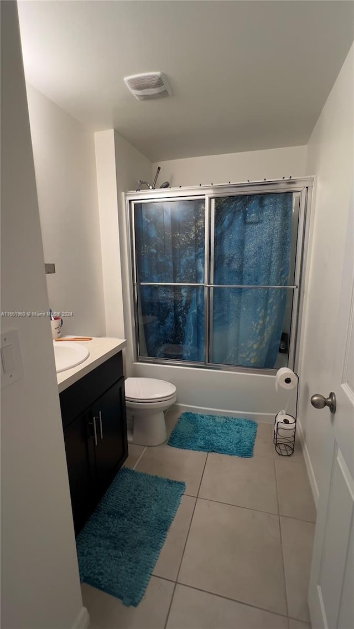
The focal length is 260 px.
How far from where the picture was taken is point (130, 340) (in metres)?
2.46

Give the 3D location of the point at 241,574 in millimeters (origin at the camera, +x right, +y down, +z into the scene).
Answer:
(296, 1183, 1205)

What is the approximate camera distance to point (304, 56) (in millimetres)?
1275

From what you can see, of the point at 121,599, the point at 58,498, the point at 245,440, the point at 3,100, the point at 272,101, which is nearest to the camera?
the point at 3,100

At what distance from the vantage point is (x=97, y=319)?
2.23m

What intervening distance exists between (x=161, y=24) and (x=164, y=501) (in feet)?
7.76

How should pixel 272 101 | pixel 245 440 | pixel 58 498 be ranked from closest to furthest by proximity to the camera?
pixel 58 498
pixel 272 101
pixel 245 440

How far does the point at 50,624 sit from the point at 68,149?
7.67 ft

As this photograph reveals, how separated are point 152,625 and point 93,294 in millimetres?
1874

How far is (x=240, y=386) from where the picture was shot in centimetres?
229

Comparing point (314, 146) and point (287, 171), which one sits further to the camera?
point (287, 171)

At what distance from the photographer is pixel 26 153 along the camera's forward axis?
68cm

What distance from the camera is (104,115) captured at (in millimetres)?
1783

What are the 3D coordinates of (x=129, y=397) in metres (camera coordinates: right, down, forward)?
(-0.35, 0.60, 1.91)

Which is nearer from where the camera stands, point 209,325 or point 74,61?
point 74,61

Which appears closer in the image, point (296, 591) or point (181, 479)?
point (296, 591)

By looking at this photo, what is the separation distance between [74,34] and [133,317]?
182cm

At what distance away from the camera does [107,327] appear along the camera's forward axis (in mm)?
2389

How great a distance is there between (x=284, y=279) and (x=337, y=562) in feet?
5.71

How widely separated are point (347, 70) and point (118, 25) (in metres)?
1.09

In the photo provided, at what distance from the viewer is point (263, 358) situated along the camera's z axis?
90.4 inches

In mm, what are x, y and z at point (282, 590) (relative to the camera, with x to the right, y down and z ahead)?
(458, 1192, 1144)

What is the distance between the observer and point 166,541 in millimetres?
1349
